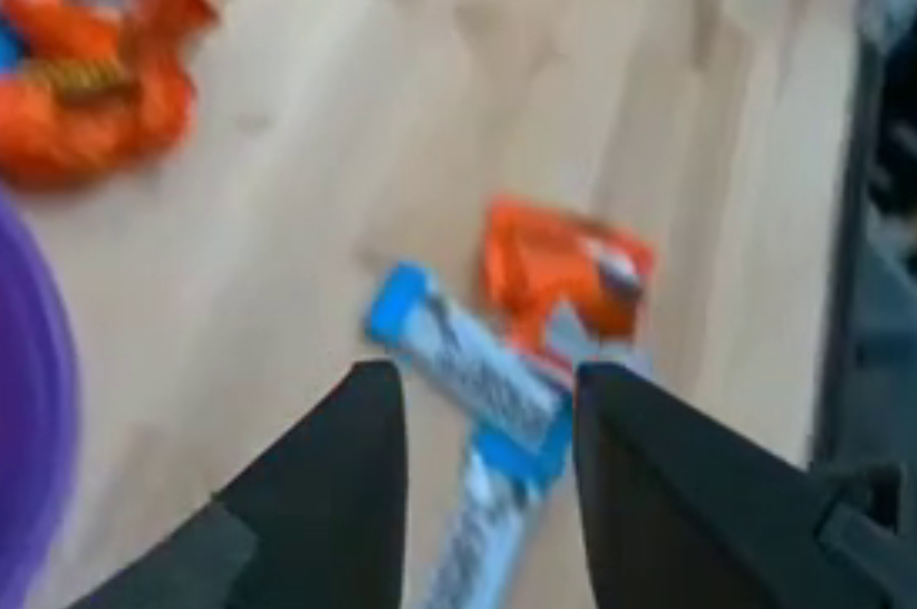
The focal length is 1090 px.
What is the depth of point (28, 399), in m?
0.23
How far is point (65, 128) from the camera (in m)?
0.35
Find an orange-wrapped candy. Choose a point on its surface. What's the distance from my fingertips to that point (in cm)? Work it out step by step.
Where the fingertips would meet: at (495, 407), depth: about 11.0 cm
Orange-wrapped candy: at (567, 259), depth: about 44.0 cm
Forward = object depth - fingertip depth = 44.0 - 11.0 = 33.0 cm
Right of the fingertips: about 6.0 cm
Down from the fingertips: about -0.2 cm
Total distance = sqrt(forward^2 + right^2 + down^2) = sqrt(33.0^2 + 6.0^2 + (-0.2)^2) = 33.5 cm
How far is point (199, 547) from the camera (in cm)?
6.8
